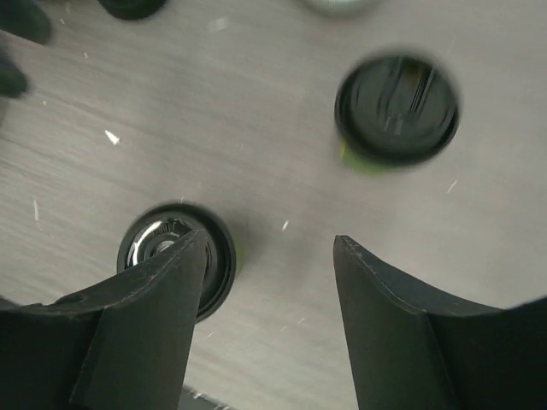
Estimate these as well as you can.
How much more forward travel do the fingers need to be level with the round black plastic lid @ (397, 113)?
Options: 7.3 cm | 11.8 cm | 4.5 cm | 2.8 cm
11.8 cm
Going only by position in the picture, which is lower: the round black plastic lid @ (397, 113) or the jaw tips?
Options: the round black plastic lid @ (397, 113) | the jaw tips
the jaw tips
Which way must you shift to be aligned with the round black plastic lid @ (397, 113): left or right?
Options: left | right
right
